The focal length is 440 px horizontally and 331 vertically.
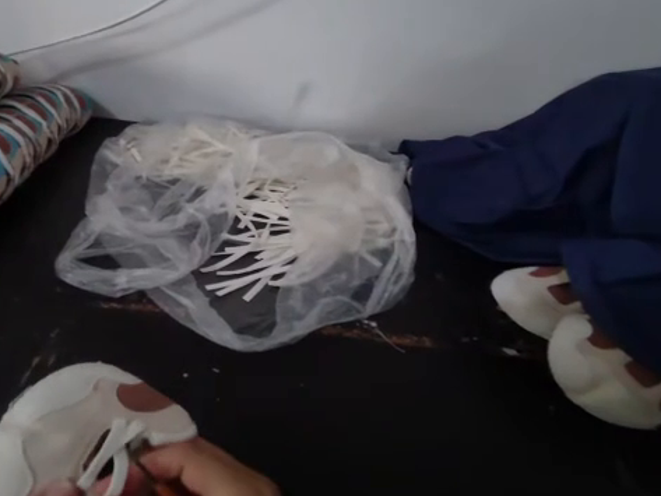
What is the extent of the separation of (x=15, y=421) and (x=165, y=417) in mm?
78

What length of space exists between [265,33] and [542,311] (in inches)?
19.66

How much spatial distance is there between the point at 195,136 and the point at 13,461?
1.454ft

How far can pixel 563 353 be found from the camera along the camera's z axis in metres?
0.43

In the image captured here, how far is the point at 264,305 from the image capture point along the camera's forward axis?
410 millimetres

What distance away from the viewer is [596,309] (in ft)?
1.39

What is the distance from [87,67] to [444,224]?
1.757 ft

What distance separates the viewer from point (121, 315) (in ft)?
1.18

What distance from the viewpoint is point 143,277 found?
0.38m

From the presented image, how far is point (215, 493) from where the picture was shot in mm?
228

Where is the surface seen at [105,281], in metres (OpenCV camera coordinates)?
(-0.194, 0.043, 0.364)

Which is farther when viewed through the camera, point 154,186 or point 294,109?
point 294,109

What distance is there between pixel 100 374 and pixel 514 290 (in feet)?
1.31

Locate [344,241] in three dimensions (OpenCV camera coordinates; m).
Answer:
(0.011, -0.010, 0.478)

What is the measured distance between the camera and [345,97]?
2.002ft

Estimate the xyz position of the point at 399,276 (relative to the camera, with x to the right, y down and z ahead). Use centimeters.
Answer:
(5.6, 3.1, 43.9)

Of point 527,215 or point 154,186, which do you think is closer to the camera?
point 154,186

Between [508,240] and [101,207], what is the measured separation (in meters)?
0.44

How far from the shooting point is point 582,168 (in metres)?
0.53

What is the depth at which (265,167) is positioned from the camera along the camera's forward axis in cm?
48.7
